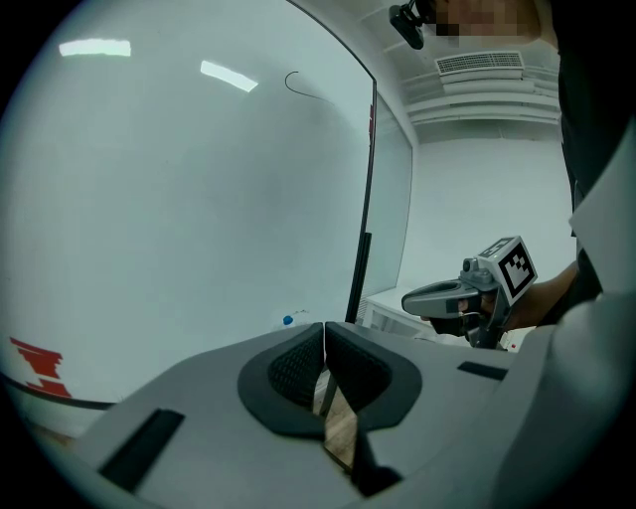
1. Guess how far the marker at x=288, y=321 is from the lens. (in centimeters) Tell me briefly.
The marker at x=288, y=321 appears at a camera distance of 25.5 centimeters.
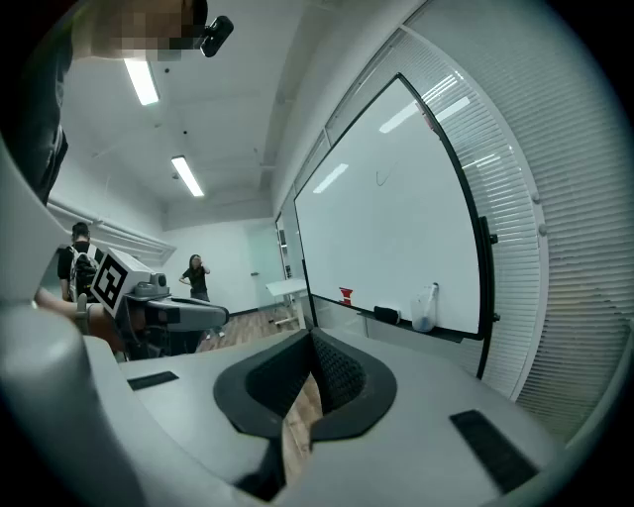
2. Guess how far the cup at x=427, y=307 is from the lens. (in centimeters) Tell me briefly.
The cup at x=427, y=307 appears at a camera distance of 41.2 centimeters.
